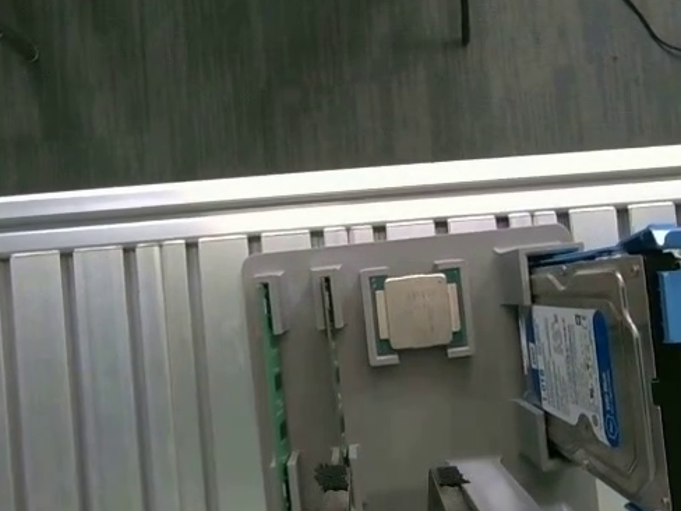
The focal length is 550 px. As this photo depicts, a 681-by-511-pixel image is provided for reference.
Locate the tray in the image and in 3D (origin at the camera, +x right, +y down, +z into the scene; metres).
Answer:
[420, 418], at (0.050, 0.101, 0.335)

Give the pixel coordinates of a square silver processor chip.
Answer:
(417, 312)

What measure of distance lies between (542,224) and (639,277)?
0.16 m

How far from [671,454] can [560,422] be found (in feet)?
0.31

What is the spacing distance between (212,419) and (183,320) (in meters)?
0.07

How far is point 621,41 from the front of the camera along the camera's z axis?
4.076ft

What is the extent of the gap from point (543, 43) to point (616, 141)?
0.28m

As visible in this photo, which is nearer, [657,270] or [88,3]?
[657,270]

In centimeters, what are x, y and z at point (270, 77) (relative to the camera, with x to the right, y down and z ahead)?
(-15.4, -39.0, 122.8)

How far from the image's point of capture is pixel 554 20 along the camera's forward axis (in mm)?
1245

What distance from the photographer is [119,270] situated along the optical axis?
352 mm

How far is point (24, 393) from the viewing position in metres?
0.35

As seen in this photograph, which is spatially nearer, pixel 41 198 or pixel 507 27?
pixel 41 198

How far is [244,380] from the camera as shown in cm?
34.4

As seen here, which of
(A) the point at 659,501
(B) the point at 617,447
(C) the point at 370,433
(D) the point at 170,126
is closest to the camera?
(A) the point at 659,501

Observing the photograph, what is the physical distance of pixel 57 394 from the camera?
0.35 m

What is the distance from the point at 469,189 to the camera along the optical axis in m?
0.36

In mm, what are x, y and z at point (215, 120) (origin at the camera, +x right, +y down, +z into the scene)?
(-271, -292, 1219)

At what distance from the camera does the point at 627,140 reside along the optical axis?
4.008 ft

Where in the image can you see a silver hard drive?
(589, 384)

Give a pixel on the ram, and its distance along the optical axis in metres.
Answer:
(270, 398), 0.313 metres
